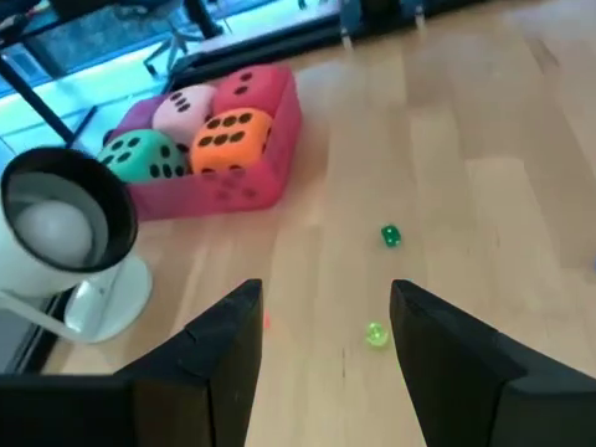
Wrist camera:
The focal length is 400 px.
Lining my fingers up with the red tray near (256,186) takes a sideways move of 0.04 metres left.
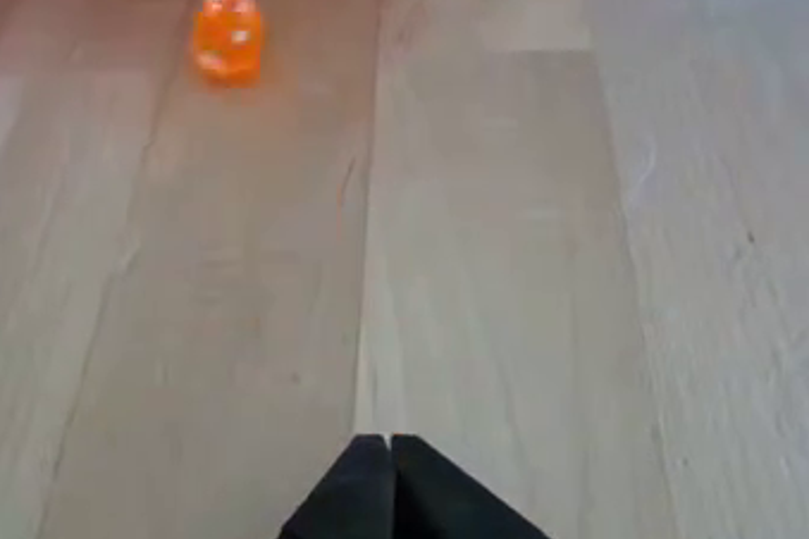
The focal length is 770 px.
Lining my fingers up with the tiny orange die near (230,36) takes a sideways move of 0.03 metres left.
